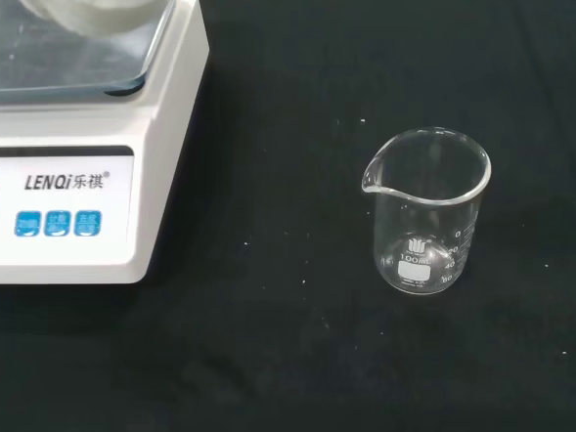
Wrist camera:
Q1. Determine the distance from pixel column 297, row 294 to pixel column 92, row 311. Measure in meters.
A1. 0.111 meters.

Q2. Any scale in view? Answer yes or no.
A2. Yes.

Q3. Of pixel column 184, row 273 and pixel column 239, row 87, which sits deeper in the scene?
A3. Pixel column 239, row 87.

